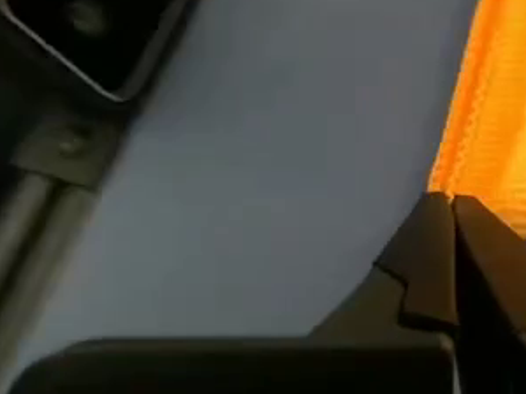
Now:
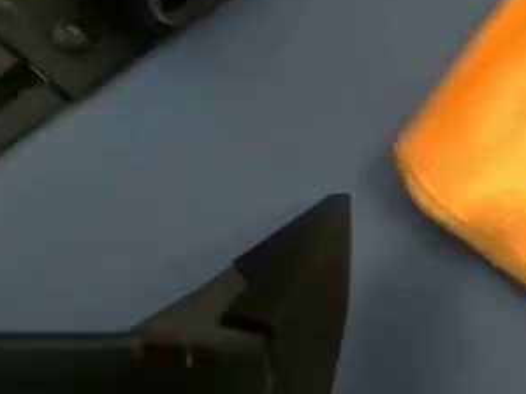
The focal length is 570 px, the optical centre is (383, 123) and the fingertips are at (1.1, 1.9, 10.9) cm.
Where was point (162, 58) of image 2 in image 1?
[148, 130]
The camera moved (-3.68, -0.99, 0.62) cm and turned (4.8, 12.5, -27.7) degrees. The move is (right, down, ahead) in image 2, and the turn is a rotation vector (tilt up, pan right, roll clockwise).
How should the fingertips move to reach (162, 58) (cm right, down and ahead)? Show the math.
In image 1: (148, 130)
Lens distortion: small
With the camera's turn undone = (148, 130) rotated by (-4.8, -12.5, 27.7) degrees = (8, 25)
Disparity in x = 8 - 162 = -154 px
Pixels from centre = 8 - 383 = -375 px
Depth = (focal length * move right - pixels from centre * move ahead) / disparity = (570 * (-3.68) - (-375) * 0.62) / (-154) = (-2097.6 - (-232.5)) / (-154) = -1865.1 / (-154) = 12.1 cm
Right of the camera = (x - centre x) * depth / focal length = (162 - 383) * 12.1 / 570 = -4.7 cm
Down from the camera = (y - centre y) * depth / focal length = (58 - 123) * 12.1 / 570 = -1.4 cm
Offset = (right, down, depth) - fingertips = (-4.7, -1.4, 12.1) - (1.1, 1.9, 10.9) = (-5.8, -3.3, 1.2) cm
Between the fingers? no
